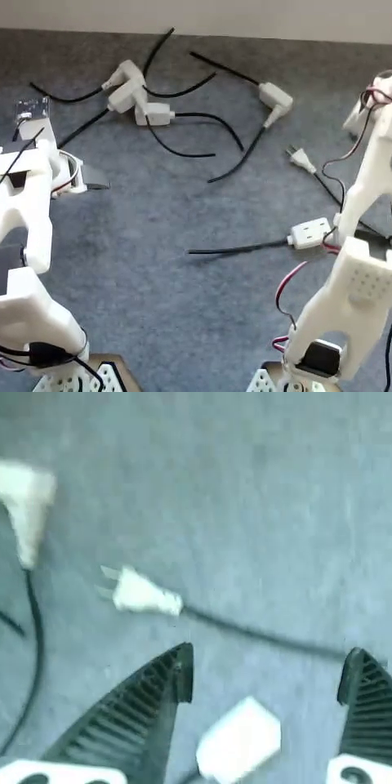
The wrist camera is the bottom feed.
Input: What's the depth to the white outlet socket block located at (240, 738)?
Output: Approximately 22.4 cm.
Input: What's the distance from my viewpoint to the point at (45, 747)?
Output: Approximately 26.1 cm.
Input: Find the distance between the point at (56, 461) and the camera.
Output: Approximately 24.1 cm.
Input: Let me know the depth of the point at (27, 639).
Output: Approximately 25.3 cm.
